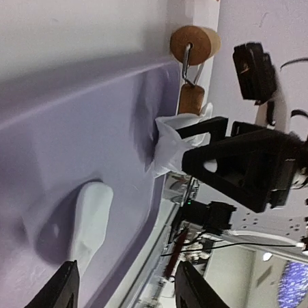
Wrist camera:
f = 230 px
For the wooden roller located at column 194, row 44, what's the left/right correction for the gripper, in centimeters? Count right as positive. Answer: +5.9
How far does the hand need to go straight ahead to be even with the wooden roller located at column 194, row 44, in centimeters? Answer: 15.9
